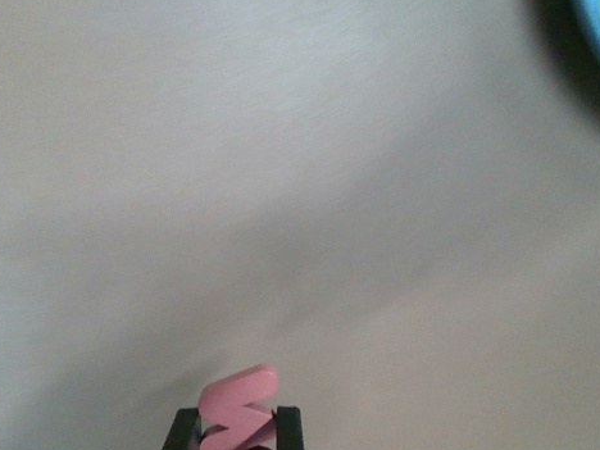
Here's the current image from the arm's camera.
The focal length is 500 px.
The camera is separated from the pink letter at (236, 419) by 0.15m.
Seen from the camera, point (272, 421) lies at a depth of 0.15m.
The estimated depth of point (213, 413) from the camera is 0.15m.
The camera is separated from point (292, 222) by 0.22m.
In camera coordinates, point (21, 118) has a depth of 0.20m.
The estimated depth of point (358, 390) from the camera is 0.23m.
